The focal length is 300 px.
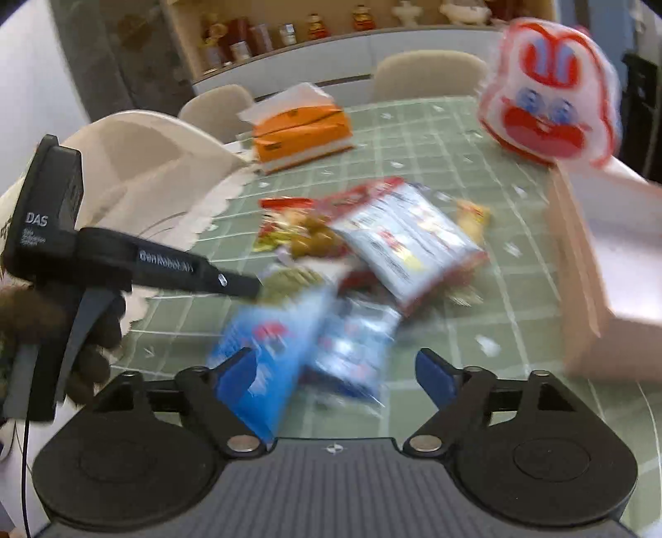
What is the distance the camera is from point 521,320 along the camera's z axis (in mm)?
206

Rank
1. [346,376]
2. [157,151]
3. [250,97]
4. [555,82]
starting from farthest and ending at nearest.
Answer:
[250,97] > [157,151] > [555,82] > [346,376]

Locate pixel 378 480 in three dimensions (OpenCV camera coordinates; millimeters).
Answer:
(8, 36, 46)

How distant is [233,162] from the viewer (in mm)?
510

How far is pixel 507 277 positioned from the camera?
23.8 cm

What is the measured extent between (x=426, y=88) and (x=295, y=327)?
0.824m

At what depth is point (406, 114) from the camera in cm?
51.4

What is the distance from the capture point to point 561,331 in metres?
0.188

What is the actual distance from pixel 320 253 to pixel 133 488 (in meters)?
0.251

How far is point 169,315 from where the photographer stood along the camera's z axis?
0.967ft

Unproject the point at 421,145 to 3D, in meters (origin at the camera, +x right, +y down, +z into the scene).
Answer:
(0.138, -0.212, 0.442)

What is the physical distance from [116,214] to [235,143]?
0.344 meters

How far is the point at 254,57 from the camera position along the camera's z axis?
1.093 meters

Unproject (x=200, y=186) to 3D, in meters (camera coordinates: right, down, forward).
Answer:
(-0.252, -0.174, 0.521)

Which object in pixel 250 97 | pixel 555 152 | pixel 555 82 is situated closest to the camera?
pixel 555 82

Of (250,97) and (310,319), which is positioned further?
(250,97)

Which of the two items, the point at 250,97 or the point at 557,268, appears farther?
the point at 250,97

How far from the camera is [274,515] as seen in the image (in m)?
0.037

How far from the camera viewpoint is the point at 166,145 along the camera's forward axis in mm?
469

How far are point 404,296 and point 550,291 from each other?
0.135m

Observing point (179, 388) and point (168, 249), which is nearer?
point (179, 388)

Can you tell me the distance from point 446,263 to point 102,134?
0.610m

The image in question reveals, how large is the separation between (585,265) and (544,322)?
5.8cm
